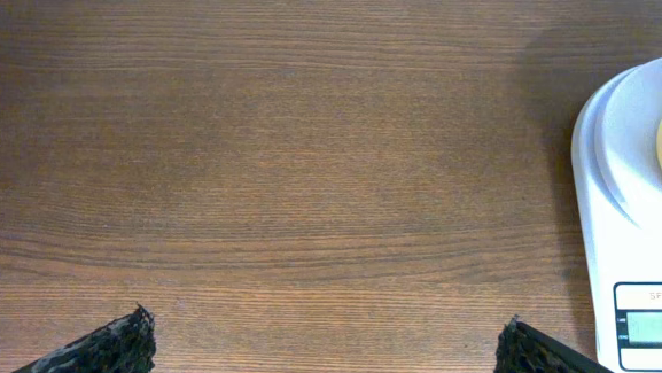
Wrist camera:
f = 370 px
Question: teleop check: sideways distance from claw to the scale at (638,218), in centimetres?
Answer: 20.1 right

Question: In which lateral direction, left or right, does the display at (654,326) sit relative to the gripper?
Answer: right

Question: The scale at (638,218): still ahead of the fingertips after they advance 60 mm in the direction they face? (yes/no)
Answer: yes

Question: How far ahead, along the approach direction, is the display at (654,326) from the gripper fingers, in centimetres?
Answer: 10.8

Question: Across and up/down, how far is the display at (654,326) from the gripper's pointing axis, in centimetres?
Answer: 20.7 right; 10.0 down

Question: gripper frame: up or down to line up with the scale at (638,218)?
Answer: down

